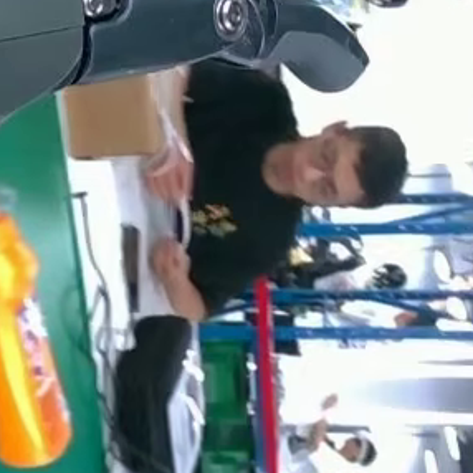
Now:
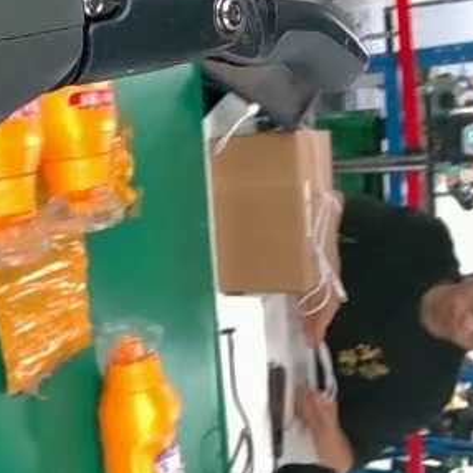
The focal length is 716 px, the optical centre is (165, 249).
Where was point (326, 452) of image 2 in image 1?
[179, 303]
